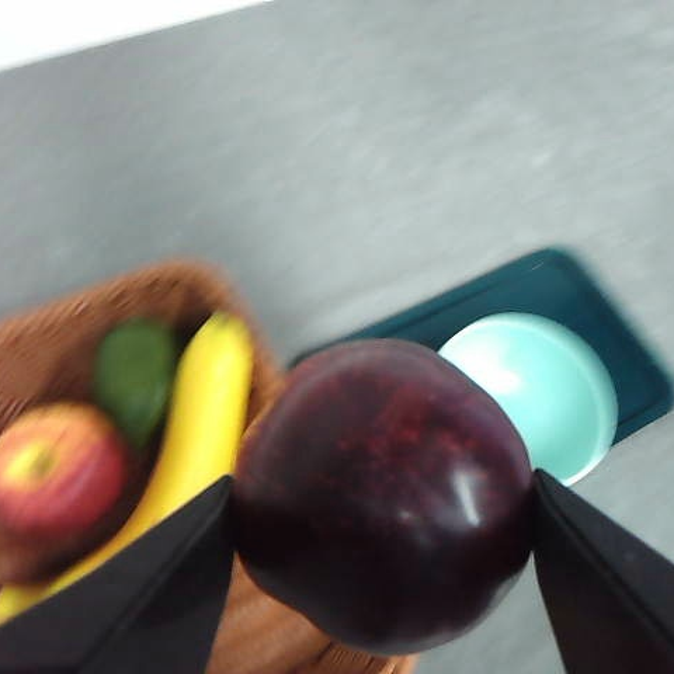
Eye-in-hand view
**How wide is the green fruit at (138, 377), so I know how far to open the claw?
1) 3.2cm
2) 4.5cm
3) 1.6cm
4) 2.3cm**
2

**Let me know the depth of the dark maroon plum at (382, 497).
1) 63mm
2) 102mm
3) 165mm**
2

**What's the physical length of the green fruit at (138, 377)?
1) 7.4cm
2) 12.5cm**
1

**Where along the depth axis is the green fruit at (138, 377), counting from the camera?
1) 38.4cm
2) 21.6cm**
1

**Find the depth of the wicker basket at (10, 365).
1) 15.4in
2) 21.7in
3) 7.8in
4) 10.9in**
1

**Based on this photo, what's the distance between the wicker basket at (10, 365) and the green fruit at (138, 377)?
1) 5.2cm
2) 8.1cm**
2

